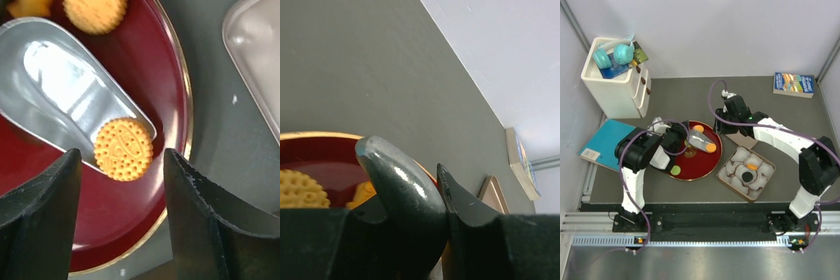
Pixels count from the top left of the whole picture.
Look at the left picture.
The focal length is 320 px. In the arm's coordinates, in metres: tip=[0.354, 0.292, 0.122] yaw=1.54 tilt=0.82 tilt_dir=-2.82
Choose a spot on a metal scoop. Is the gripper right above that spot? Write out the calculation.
Metal scoop: at (60, 91)
Going straight down, the gripper lands at: (172, 121)
Error right in the image: about -0.085 m
Error up in the image: about 0.022 m
Image right, in the arm's axes = (cos(yaw), sin(yaw)) = (cos(1.54), sin(1.54)) = (0.031, 1.000)
Image up, in the arm's axes = (-sin(yaw), cos(yaw)) = (-1.000, 0.031)
Move = error right * image right + error up * image up = -0.085 * (0.031, 1.000) + 0.022 * (-1.000, 0.031) = (-0.025, -0.084) m
Target = tip + move = (0.354, 0.292) + (-0.025, -0.084) = (0.329, 0.208) m
Length of the move = sqrt((-0.025)^2 + (-0.084)^2) = 0.088 m
Lined up (within 0.02 m)? 0.088 >= 0.02, so no
